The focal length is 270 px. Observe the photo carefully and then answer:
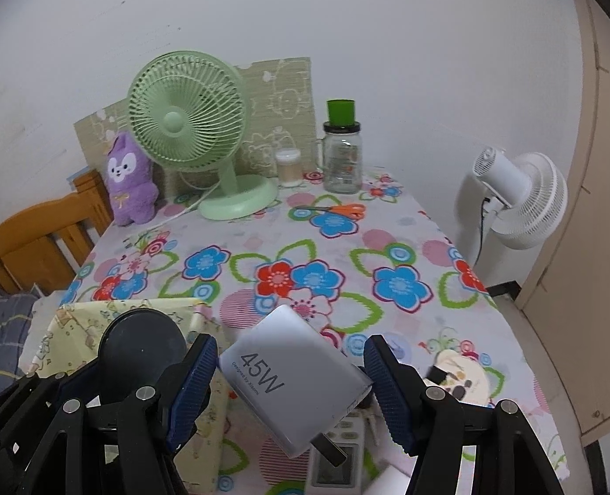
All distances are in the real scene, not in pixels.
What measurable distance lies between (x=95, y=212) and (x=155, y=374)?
67.5cm

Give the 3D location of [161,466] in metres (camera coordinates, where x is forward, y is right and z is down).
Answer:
(0.042, -0.034, 0.052)

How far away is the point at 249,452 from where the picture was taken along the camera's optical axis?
0.610ft

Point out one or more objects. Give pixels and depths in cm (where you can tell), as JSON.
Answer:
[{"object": "white floor fan", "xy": [521, 198]}, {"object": "box", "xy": [87, 321], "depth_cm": 22.1}, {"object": "small white block", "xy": [385, 492], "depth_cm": 13.3}, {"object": "flowered tablecloth", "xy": [293, 250], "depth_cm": 40.7}, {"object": "screen", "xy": [332, 475], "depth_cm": 15.3}]

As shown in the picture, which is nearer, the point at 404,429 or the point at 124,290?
the point at 404,429

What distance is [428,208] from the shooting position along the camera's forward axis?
2.485 ft

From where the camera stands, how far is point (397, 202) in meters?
0.502

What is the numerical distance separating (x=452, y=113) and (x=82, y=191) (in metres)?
0.986

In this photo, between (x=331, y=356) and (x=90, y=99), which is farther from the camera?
(x=90, y=99)

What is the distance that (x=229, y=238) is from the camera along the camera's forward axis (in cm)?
44.7

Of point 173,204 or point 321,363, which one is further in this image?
point 173,204

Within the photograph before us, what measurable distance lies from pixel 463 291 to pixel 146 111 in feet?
1.747

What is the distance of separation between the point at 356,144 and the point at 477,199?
1.783 ft

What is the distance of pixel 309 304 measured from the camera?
1.060 feet

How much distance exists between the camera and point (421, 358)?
24.9cm

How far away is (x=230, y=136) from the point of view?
15.13 inches

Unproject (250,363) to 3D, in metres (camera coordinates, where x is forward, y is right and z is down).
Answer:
(0.105, -0.022, 0.049)

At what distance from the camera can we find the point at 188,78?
30.5 cm
